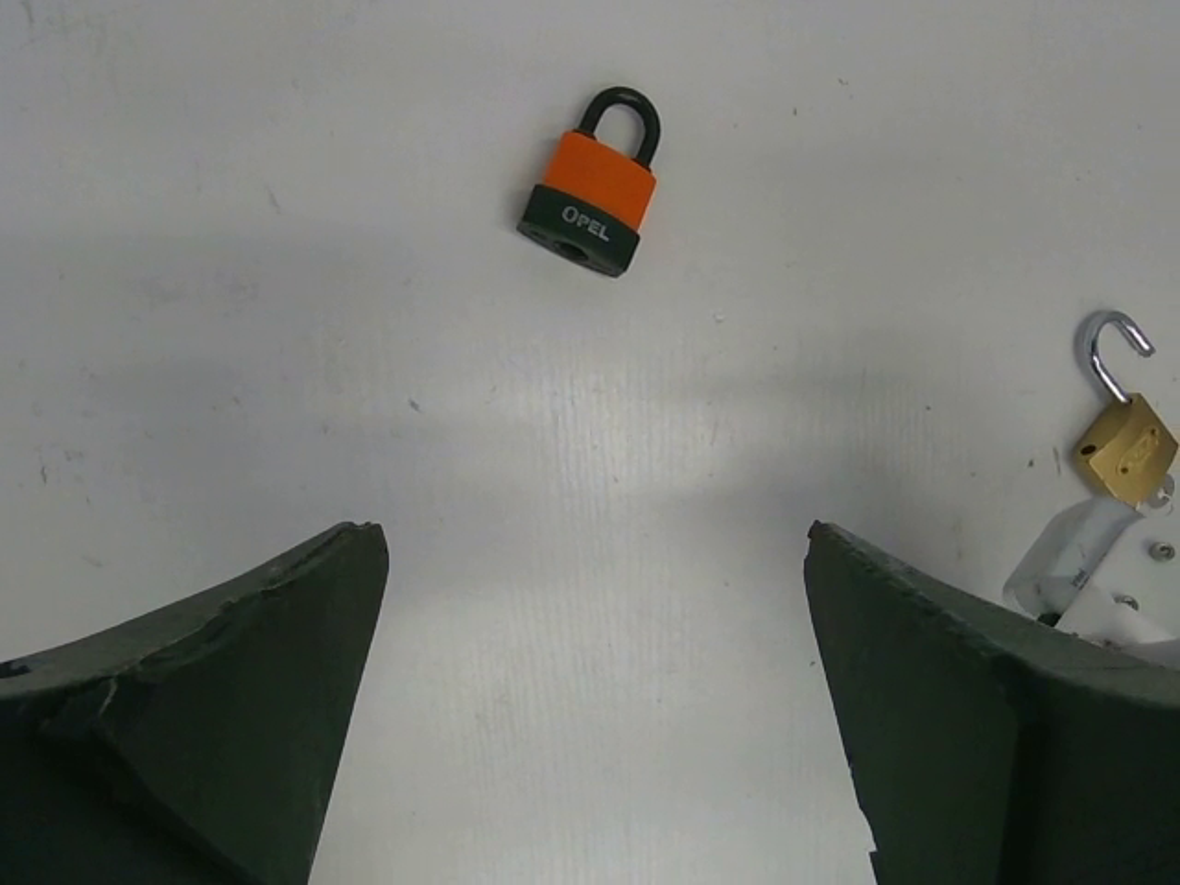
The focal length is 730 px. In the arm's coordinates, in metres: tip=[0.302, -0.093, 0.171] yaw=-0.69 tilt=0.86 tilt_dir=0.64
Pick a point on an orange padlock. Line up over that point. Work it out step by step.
Orange padlock: at (587, 207)
Where the gripper would land: (494, 475)
Offset right in the picture ~ 0.031 m
Offset up in the picture ~ 0.104 m
Picture right, in the arm's axes = (cos(yaw), sin(yaw)) = (cos(-0.69), sin(-0.69)) = (0.771, -0.637)
Picture up, in the arm's axes = (-sin(yaw), cos(yaw)) = (0.637, 0.771)
Move = offset right * picture right + offset up * picture up = 0.031 * (0.771, -0.637) + 0.104 * (0.637, 0.771) = (0.090, 0.060) m
Goal = tip + move = (0.302, -0.093) + (0.090, 0.060) = (0.392, -0.033) m
Length of the move = sqrt(0.090**2 + 0.060**2) = 0.108 m
Lined up before the move (within 0.02 m)? 0.108 >= 0.02, so no
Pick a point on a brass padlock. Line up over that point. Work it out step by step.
Brass padlock: at (1125, 456)
Where the gripper would land: (494, 475)
Offset right in the picture ~ 0.312 m
Offset up in the picture ~ 0.007 m
Picture right, in the arm's axes = (cos(yaw), sin(yaw)) = (cos(-0.69), sin(-0.69)) = (0.771, -0.637)
Picture up, in the arm's axes = (-sin(yaw), cos(yaw)) = (0.637, 0.771)
Move = offset right * picture right + offset up * picture up = 0.312 * (0.771, -0.637) + 0.007 * (0.637, 0.771) = (0.245, -0.193) m
Goal = tip + move = (0.302, -0.093) + (0.245, -0.193) = (0.547, -0.286) m
Length of the move = sqrt(0.245**2 + (-0.193)**2) = 0.312 m
Lined up before the move (within 0.02 m)? 0.312 >= 0.02, so no
